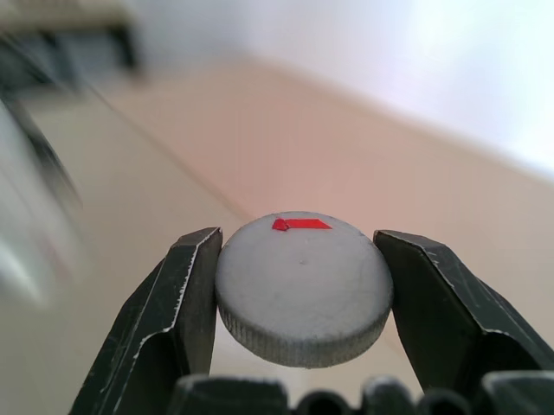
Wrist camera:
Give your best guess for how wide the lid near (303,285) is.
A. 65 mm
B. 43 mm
B
